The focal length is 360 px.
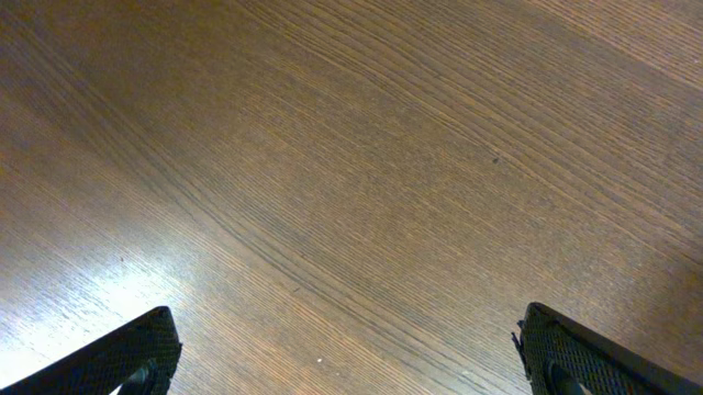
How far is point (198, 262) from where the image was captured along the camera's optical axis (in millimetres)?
302

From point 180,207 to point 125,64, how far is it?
0.448ft

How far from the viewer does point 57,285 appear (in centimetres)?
32.6

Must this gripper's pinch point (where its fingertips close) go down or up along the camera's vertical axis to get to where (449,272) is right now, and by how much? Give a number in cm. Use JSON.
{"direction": "down", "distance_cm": 2.2}

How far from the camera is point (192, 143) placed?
0.301 m

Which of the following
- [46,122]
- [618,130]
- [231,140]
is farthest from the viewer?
[46,122]

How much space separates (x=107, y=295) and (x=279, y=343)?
0.545ft

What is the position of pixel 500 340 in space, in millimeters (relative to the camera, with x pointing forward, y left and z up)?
(264, -110, -106)

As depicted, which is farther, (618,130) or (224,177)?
(224,177)

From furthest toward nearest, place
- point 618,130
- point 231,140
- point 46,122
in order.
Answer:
point 46,122 → point 231,140 → point 618,130

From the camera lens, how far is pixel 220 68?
296mm

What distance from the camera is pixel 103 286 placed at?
0.318 m

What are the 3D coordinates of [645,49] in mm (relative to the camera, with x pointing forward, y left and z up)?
(244, -203, 103)

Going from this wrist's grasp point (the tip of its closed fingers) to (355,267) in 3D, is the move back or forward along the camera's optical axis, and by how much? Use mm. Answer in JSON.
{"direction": "forward", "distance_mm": 185}

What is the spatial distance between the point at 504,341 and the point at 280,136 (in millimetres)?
233

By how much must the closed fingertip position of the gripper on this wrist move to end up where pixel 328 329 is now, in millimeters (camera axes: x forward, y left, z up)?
(190, 18, -71)

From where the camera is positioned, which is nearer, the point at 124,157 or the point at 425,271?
the point at 425,271

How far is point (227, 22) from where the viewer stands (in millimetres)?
294

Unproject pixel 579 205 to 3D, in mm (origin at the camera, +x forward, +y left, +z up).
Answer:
(253, -162, -5)

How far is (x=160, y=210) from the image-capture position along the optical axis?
0.307 m

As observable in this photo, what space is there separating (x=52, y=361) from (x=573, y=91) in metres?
0.500

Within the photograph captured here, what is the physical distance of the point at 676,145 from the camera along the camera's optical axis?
0.796 feet

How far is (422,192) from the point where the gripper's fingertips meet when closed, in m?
0.188

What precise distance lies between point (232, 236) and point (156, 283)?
0.084m

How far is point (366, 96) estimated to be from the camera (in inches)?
10.89

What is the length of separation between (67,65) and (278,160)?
0.220 meters
